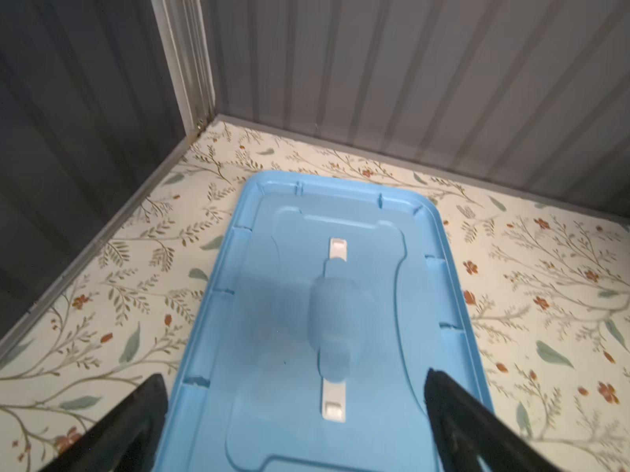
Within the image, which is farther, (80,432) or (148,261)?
(148,261)

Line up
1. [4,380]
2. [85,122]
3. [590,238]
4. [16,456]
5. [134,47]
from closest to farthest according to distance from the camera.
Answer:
[16,456], [4,380], [85,122], [134,47], [590,238]

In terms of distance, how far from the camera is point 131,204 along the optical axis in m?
0.349

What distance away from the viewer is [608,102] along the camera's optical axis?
1.122 feet

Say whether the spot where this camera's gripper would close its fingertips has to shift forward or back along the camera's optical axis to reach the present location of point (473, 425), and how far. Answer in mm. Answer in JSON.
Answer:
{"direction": "back", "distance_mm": 20}

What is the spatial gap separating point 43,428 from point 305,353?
199mm

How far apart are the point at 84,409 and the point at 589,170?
2.085 feet

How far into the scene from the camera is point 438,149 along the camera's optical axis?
432 millimetres

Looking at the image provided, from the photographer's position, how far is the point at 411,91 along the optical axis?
37.9 cm

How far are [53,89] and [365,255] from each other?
0.343 meters

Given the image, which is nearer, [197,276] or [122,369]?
[122,369]

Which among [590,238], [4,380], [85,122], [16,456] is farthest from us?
[590,238]

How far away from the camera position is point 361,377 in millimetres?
227

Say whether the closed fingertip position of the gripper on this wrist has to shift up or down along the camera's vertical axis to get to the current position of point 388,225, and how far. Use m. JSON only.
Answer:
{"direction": "up", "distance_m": 0.063}

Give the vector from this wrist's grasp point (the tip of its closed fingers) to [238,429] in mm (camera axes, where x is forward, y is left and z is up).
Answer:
(99, 50, -84)

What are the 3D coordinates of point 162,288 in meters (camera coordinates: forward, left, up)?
(0.251, 0.150, -0.048)

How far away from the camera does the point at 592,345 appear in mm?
281

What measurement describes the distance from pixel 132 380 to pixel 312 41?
1.365 feet

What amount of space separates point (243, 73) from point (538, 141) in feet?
1.436

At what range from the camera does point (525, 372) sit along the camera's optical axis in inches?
10.05

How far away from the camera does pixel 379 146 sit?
0.452 meters

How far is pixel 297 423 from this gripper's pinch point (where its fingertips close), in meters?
0.135

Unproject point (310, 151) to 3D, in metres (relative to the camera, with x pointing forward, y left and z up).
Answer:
(0.407, 0.007, 0.121)

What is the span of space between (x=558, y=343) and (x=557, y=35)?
307mm

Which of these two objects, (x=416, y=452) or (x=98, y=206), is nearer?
(x=416, y=452)

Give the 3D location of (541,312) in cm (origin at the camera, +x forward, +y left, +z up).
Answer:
(29.5, -23.6, -7.5)

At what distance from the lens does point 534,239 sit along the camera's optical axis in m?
0.357
